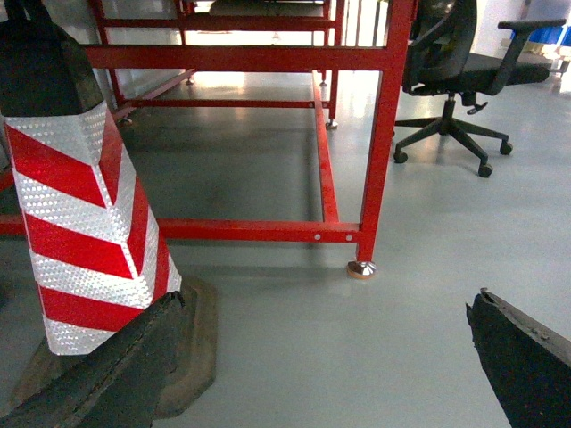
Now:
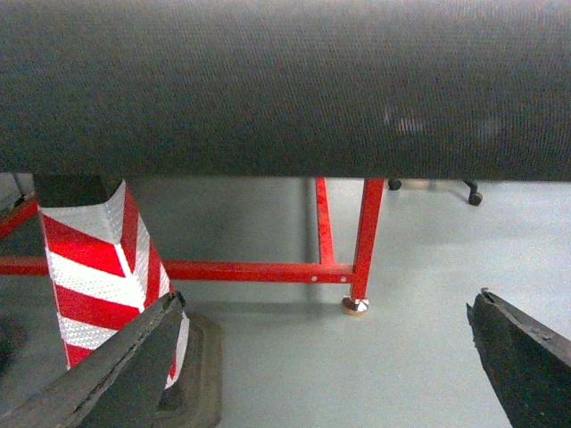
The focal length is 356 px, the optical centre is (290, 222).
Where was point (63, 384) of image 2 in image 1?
on the gripper
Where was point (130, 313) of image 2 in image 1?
[113, 251]
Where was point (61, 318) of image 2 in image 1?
[33, 256]
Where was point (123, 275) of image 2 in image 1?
[103, 205]
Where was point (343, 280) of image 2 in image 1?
[349, 239]
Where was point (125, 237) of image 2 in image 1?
[105, 161]
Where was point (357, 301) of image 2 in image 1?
[363, 264]
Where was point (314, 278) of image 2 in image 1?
[317, 237]
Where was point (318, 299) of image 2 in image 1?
[321, 262]
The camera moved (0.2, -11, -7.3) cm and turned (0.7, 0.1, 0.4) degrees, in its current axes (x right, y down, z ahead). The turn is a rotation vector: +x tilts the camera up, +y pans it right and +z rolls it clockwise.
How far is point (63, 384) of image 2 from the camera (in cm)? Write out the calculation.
Same point in image 1: it moves with the camera, so can't triangulate
Depth ≈ 6.8 cm
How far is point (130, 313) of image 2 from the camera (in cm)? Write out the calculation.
Same point in image 1: (113, 251)
Lens distortion: small
With the camera's turn undone = (113, 251) rotated by (-0.7, -0.1, -0.4) degrees = (112, 257)
Parallax in y = 257 - 313 = -56 px
Pixels from centre = 257 - 222 = 35 px
Depth = (focal length × move down - pixels from centre × move ahead) / parallax = (356 × (-11) - 35 × (-7.3)) / (-56) = (-3916 - (-255.5)) / (-56) = -3660.5 / (-56) = 65.4 cm
